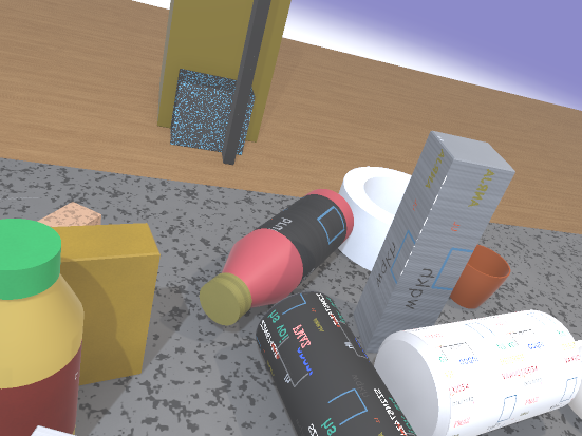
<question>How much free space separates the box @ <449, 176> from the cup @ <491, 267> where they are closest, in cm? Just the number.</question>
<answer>5.6</answer>
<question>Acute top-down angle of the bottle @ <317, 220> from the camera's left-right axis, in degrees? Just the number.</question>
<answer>60</answer>
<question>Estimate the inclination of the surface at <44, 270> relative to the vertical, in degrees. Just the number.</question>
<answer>0</answer>
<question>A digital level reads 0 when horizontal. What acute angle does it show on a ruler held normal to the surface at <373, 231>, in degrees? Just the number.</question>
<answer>0</answer>
